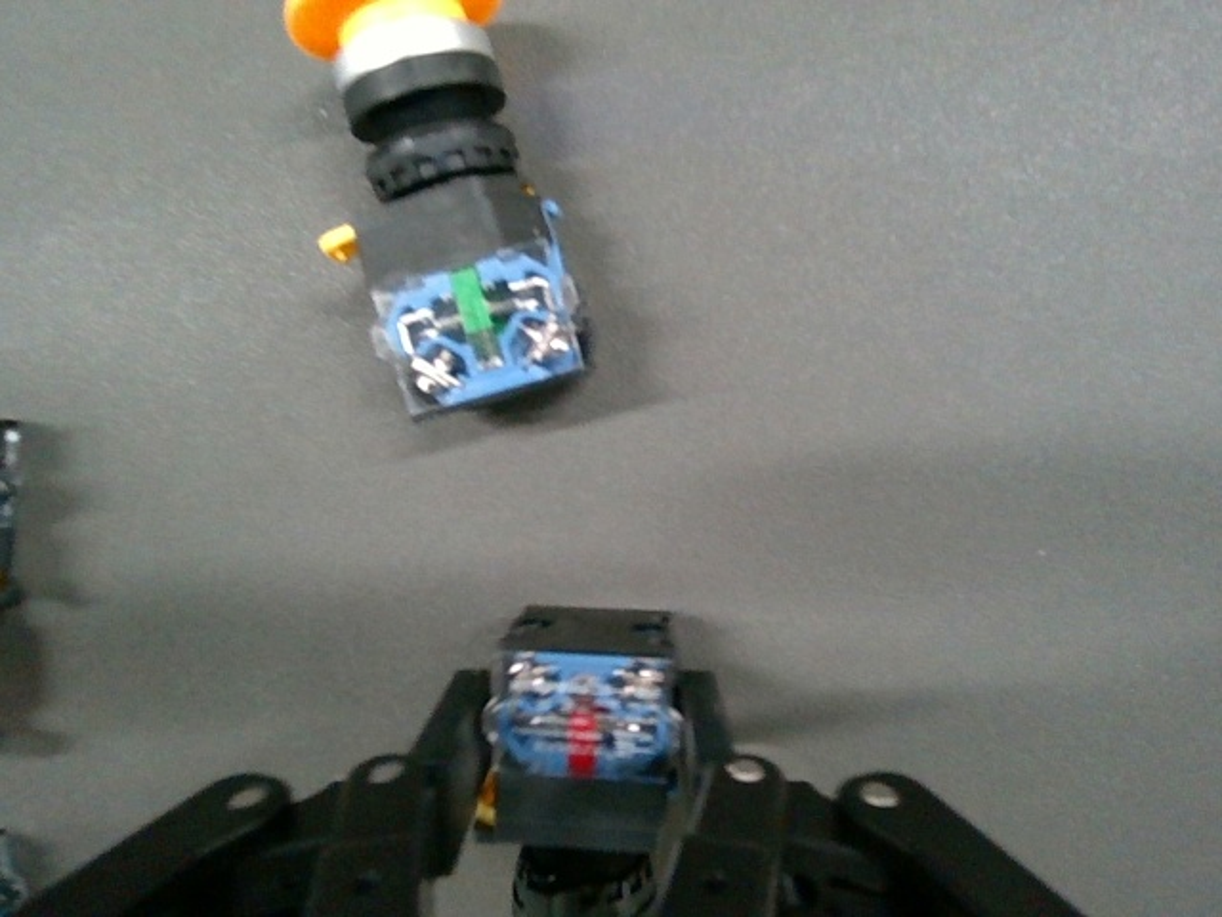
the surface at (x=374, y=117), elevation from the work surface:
1.0 inches.
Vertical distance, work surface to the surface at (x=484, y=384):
1.1 inches.
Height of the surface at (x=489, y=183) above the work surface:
1.0 inches.
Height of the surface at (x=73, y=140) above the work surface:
0.0 inches.
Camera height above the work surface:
6.2 inches.
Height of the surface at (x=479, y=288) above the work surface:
1.1 inches.
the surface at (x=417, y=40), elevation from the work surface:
1.1 inches.
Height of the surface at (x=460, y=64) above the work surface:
1.0 inches.
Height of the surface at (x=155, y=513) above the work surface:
0.0 inches.
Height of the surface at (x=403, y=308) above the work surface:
1.1 inches.
